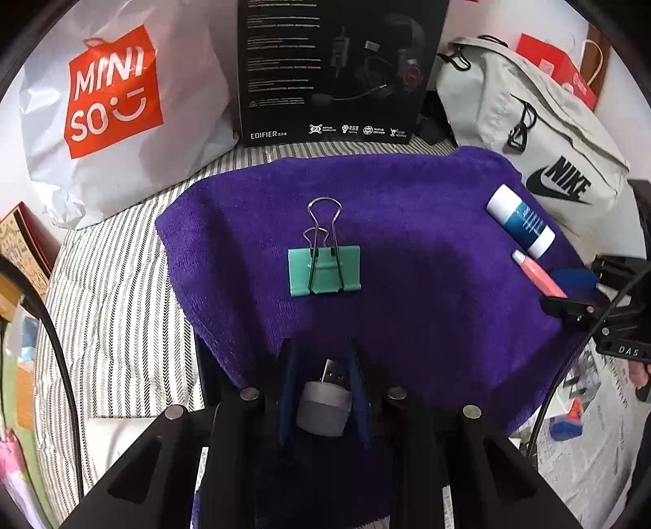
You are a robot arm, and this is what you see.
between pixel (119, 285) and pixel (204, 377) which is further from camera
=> pixel (119, 285)
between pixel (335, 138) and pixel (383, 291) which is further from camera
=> pixel (335, 138)
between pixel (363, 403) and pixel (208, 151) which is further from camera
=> pixel (208, 151)
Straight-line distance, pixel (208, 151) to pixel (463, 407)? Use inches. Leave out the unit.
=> 10.7
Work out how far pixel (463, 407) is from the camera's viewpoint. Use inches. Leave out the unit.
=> 2.6
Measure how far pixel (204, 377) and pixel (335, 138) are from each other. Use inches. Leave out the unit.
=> 10.7
